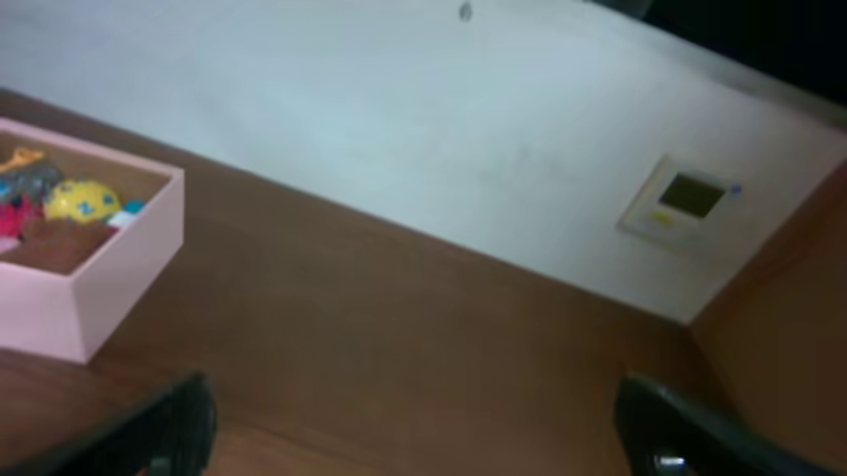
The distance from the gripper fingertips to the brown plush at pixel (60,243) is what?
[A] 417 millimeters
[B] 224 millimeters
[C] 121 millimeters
A
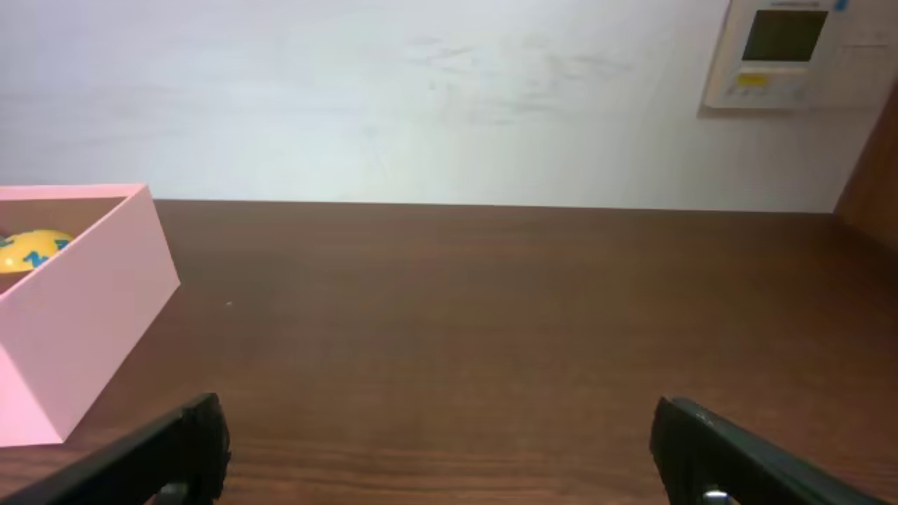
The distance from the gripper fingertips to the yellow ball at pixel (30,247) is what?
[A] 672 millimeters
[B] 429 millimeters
B
